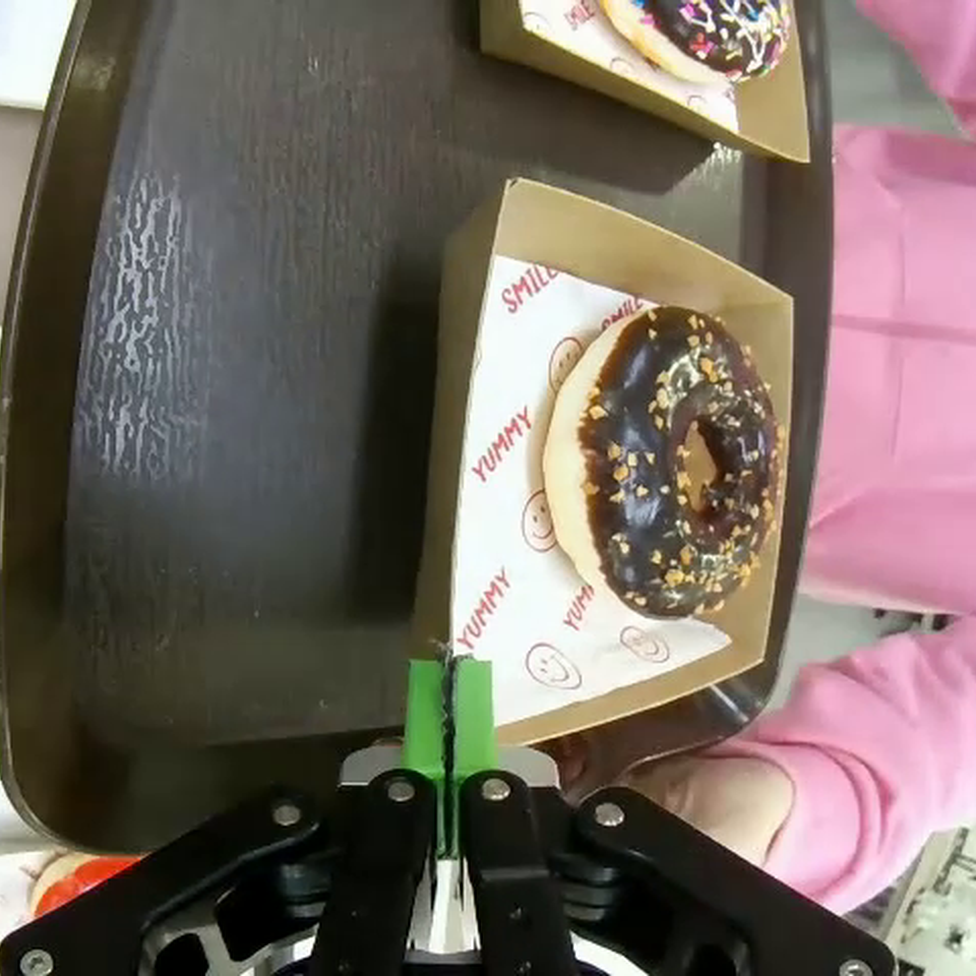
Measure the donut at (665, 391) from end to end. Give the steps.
True span ≈ 8.3 cm
Opposite edges: (646, 614), (677, 308)
Span in the image = √((677 − 646)² + (614 − 308)²) = 308 px
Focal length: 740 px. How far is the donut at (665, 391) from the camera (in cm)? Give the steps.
Distance = focal length × true span ÷ span in the image = 740 × 8.3 ÷ 308 = 19.9 cm
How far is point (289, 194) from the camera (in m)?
0.177
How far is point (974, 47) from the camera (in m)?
0.312
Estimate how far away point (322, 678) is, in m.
0.206
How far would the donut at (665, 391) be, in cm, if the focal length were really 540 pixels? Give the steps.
Distance = focal length × true span ÷ span in the image = 540 × 8.3 ÷ 308 = 14.6 cm
